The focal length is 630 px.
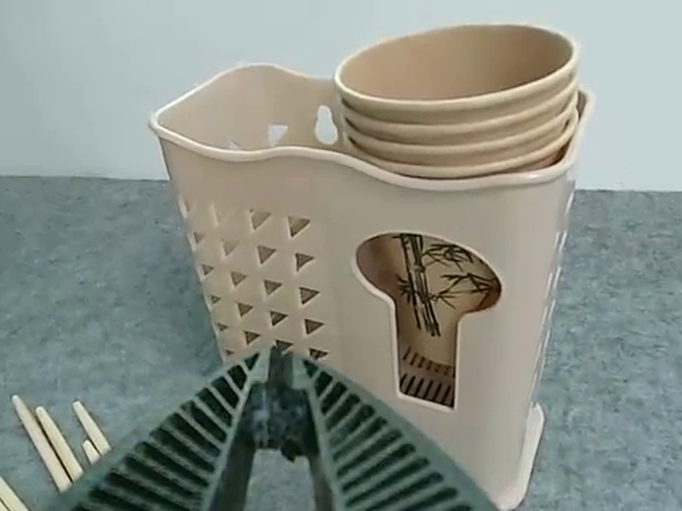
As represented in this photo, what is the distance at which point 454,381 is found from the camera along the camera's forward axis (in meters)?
0.234

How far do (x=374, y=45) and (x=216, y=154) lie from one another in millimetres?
68

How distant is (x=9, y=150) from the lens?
55.2 cm

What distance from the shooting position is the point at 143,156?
1.741 ft

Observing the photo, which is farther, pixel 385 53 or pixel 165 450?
pixel 385 53

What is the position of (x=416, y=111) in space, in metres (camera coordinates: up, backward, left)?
(0.039, -0.170, -0.020)

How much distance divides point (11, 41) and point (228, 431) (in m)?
0.497

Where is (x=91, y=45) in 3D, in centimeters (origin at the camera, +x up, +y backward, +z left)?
(16.2, -48.0, 19.2)

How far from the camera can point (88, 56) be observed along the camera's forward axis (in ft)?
1.595

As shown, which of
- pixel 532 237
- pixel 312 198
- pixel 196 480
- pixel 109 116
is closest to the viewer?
pixel 196 480

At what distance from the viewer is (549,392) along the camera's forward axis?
1.028ft

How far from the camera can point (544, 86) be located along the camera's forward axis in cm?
16.7

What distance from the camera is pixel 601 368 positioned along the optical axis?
0.324 m

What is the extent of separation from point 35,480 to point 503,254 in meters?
0.239

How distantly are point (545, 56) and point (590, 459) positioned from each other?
0.176 m

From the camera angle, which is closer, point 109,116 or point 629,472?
point 629,472

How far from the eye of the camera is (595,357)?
12.99 inches
